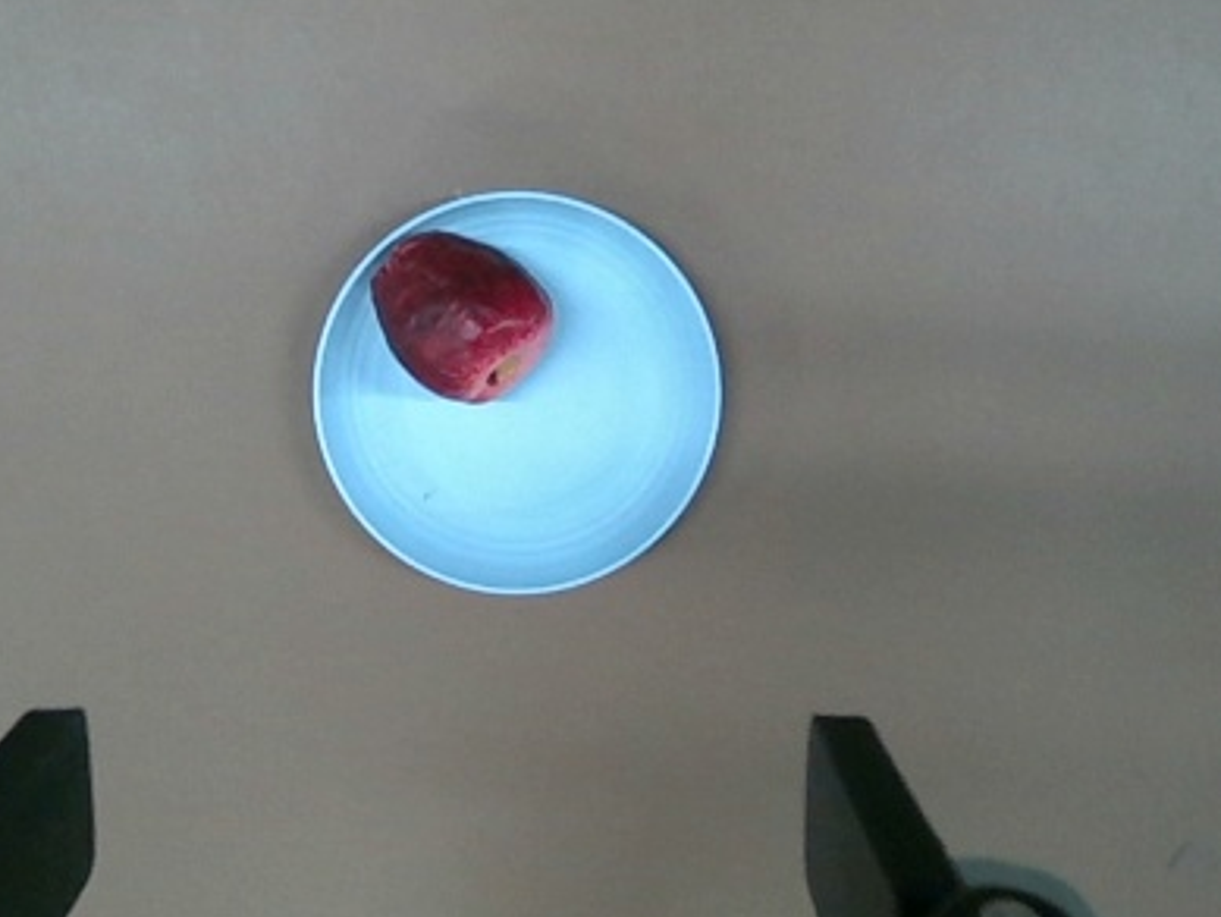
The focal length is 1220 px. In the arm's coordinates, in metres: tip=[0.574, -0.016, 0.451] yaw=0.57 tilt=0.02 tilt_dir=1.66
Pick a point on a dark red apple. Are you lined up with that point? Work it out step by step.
Dark red apple: at (462, 312)
Spot straight below the gripper: (495, 403)
Gap right in the image ≈ -0.013 m
Gap up in the image ≈ 0.044 m
Image right, in the arm's axes = (cos(yaw), sin(yaw)) = (cos(0.57), sin(0.57)) = (0.842, 0.540)
Image up, in the arm's axes = (-sin(yaw), cos(yaw)) = (-0.540, 0.842)
Move = gap right × image right + gap up × image up = -0.013 × (0.842, 0.540) + 0.044 × (-0.540, 0.842) = (-0.035, 0.030) m
Goal = tip + move = (0.574, -0.016) + (-0.035, 0.030) = (0.539, 0.014) m
Distance to move = √((-0.035)² + 0.030²) = 0.046 m
Lined up (within 0.02 m)? 0.046 ≥ 0.02, so no
